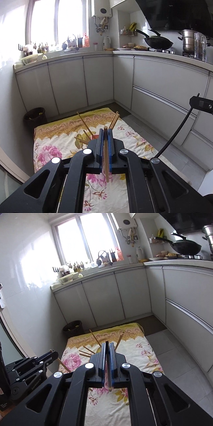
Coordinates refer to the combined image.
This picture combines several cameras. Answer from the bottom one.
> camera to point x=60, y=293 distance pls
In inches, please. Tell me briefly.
From the viewpoint of this photo, point x=60, y=293 is 45.6 inches away.
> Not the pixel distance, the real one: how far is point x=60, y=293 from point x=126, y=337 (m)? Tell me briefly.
The estimated distance from point x=126, y=337 to point x=60, y=293 is 0.975 metres.
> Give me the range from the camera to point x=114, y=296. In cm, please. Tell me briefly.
The range from the camera to point x=114, y=296 is 123.2 centimetres.
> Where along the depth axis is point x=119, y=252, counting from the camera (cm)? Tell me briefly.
The camera is separated from point x=119, y=252 by 145.5 centimetres.
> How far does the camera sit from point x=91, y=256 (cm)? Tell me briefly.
Point x=91, y=256 is at a depth of 155.5 centimetres.
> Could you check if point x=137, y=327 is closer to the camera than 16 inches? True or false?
False
